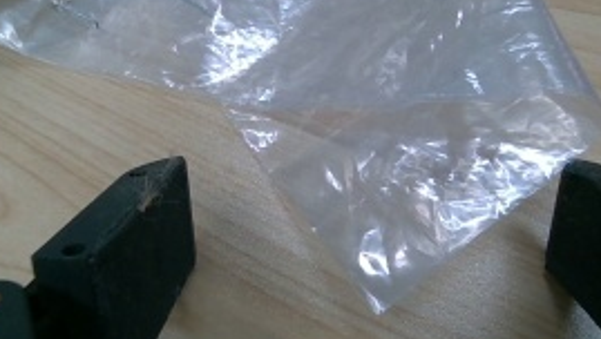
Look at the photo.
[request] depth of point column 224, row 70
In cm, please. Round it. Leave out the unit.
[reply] 13
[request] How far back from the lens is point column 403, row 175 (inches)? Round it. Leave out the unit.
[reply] 4
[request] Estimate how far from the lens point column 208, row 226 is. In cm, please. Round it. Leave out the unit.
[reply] 11
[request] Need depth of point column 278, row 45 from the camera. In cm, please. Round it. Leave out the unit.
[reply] 13
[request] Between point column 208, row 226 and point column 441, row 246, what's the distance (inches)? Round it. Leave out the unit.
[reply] 2
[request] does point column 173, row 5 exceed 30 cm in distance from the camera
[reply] no
